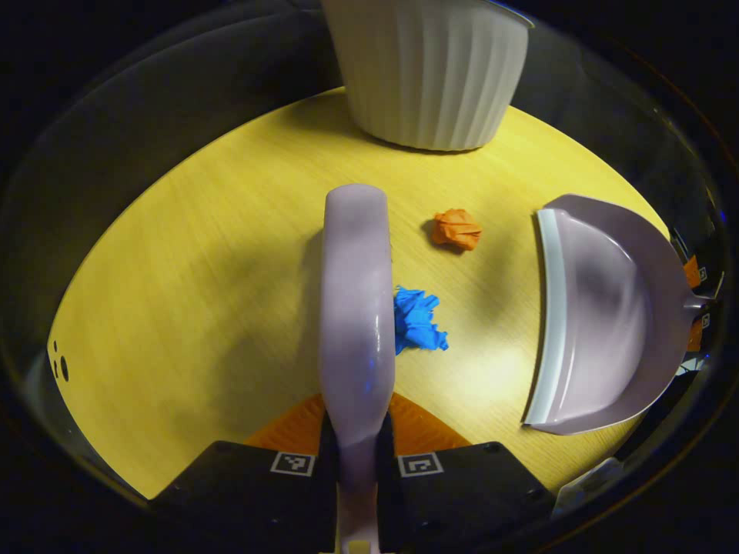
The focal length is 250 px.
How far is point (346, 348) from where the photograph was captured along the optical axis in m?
0.10

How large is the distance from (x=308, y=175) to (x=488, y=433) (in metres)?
0.31

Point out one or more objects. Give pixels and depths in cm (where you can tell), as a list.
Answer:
- table (185, 292): 18.0 cm
- glossy broom (358, 308)
- orange scrap (456, 228): 17.0 cm
- blue scrap (418, 319)
- bin (431, 74)

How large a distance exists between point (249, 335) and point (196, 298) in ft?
0.23

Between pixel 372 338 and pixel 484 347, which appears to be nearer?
pixel 372 338

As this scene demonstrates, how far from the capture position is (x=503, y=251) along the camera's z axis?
188 millimetres

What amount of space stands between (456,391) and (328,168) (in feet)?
0.82

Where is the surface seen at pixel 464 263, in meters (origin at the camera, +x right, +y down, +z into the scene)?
(0.076, -0.012, 0.185)

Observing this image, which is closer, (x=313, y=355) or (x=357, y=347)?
(x=357, y=347)

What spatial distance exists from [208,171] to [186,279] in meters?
0.17

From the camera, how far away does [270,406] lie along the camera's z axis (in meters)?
0.15

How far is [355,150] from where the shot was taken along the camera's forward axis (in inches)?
9.12

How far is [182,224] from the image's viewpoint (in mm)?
207

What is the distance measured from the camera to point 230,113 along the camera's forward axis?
226mm

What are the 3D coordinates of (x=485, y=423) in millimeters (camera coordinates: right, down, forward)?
(92, 127, 143)

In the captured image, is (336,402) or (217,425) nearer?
(336,402)

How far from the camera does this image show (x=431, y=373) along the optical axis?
0.16m

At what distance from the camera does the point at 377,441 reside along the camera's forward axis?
3.55 inches
